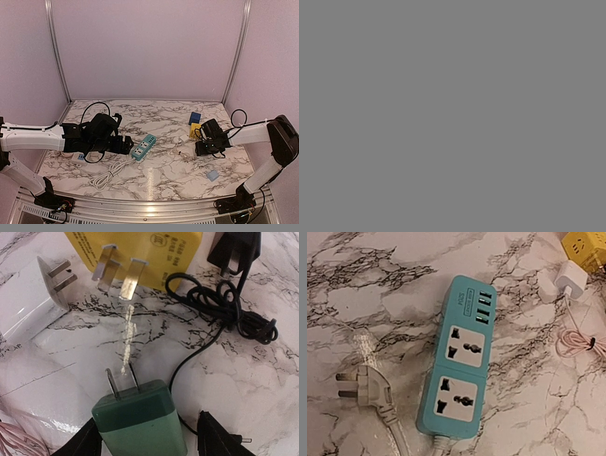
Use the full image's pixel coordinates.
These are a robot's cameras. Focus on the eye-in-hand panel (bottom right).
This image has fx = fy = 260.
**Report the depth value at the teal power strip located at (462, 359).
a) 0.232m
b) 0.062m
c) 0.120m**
a) 0.232m

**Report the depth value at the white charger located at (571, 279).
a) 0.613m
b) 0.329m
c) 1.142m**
b) 0.329m

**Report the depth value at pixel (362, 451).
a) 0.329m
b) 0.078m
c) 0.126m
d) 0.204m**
d) 0.204m

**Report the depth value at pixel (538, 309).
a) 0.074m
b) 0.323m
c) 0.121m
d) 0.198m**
b) 0.323m

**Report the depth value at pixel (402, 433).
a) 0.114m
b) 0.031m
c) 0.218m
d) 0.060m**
c) 0.218m

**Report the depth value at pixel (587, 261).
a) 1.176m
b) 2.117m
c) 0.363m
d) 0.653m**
c) 0.363m

